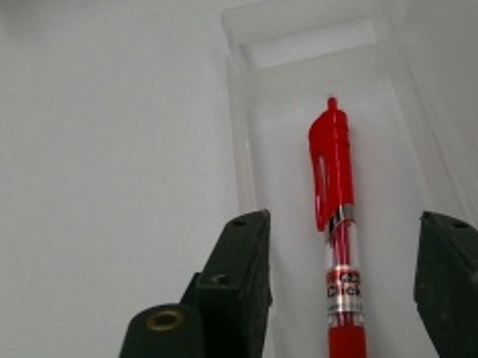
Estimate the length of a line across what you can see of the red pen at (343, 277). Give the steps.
Real span ≈ 1.1 cm
Opposite edges: (326, 279), (358, 277)
Span in pixels = √((358 − 326)² + (279 − 277)²) = 32 px
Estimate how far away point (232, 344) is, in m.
0.075
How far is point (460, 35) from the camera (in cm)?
20.2
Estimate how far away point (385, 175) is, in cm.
17.5
